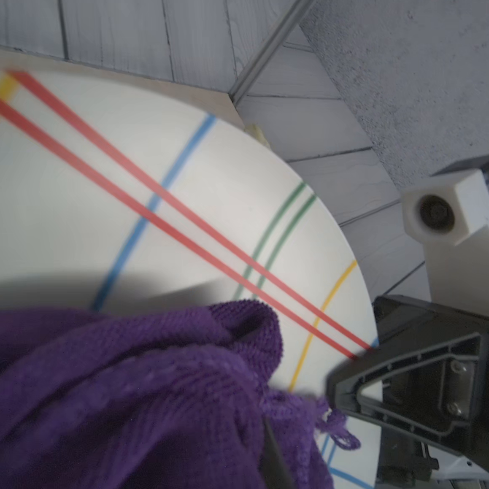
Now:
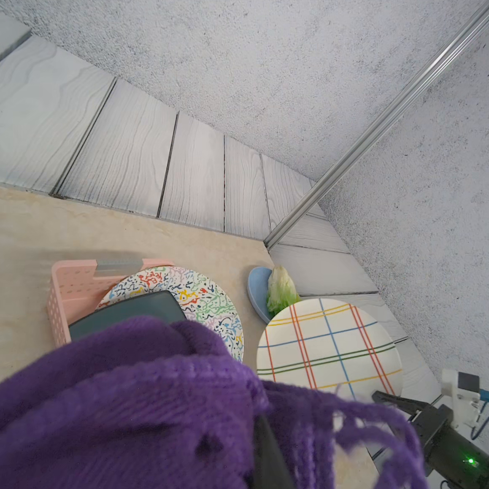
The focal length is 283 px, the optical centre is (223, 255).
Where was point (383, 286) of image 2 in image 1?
[379, 139]
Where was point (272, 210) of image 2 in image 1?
[237, 41]
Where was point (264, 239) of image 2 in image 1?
[229, 91]
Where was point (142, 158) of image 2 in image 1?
out of view
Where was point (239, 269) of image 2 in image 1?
hidden
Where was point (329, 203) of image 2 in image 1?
[315, 24]
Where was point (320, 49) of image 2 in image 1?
out of view
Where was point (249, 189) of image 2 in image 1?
[203, 3]
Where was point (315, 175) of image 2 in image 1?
out of view
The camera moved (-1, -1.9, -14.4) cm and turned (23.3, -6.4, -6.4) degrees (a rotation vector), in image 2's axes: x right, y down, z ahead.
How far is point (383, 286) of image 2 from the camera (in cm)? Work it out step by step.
Same point in image 1: (379, 139)
Lens distortion: small, but non-square pixels can throw off triangulation
Depth by eye ≈ 75.0 cm
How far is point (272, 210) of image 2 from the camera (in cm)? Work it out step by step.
Same point in image 1: (237, 41)
Lens distortion: small, but non-square pixels can throw off triangulation
Depth by eye ≈ 88.2 cm
